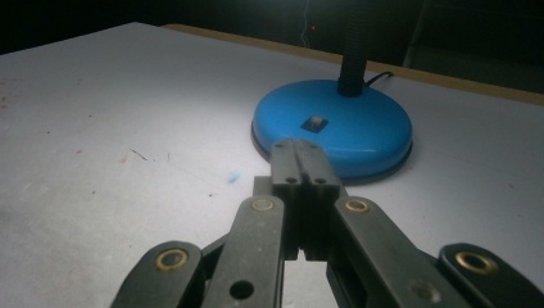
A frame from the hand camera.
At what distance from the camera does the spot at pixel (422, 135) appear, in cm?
approx. 26.2 centimeters

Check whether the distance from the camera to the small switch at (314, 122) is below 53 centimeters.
yes

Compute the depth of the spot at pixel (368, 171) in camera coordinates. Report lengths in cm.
approx. 20.6 centimeters

